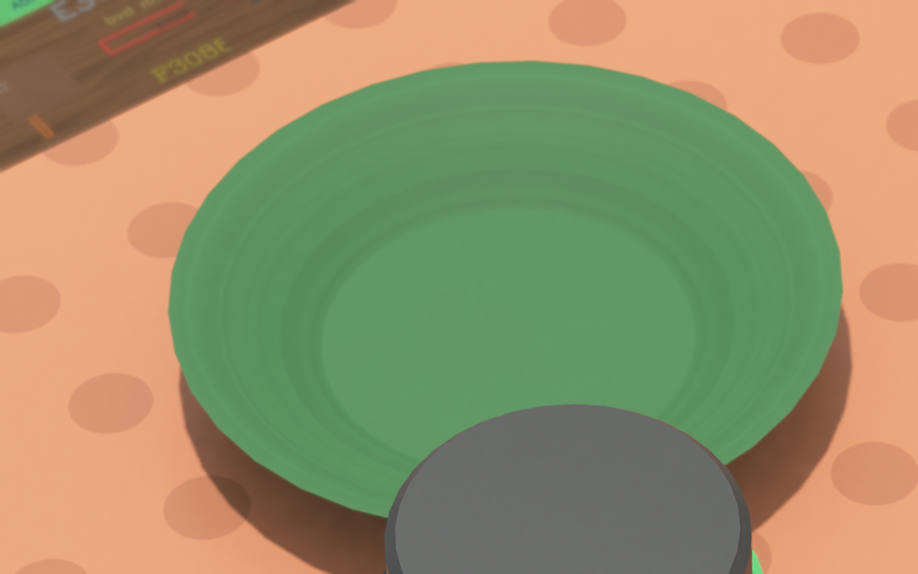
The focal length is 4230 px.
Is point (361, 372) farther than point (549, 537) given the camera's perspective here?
Yes

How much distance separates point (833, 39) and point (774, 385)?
0.456ft

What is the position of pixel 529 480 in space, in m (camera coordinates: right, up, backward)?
(0.012, -0.034, -0.738)

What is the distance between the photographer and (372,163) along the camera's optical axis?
990 mm

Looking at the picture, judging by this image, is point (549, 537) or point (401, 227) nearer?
point (549, 537)

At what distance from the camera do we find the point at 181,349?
937mm

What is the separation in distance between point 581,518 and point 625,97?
0.28m

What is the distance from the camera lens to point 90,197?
3.300ft

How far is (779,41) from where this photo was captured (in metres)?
1.03

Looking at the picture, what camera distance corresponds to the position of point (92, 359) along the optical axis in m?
0.97

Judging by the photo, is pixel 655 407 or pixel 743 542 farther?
pixel 655 407

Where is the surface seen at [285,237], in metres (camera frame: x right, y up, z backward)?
(-0.040, 0.011, -0.974)

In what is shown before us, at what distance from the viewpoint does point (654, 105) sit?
3.246 feet

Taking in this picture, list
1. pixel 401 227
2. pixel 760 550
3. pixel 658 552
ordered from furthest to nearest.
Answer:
pixel 401 227 > pixel 760 550 > pixel 658 552

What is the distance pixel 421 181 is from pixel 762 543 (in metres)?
0.13

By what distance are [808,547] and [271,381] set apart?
0.413 feet

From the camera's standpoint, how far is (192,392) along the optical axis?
3.040 feet

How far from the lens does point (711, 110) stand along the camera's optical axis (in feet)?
3.23

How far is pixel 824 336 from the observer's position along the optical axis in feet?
3.05

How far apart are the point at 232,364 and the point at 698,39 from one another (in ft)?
0.54

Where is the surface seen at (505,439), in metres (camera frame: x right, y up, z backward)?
(0.008, -0.027, -0.745)

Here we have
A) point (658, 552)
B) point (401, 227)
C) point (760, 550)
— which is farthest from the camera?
point (401, 227)

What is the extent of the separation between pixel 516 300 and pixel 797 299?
67 millimetres
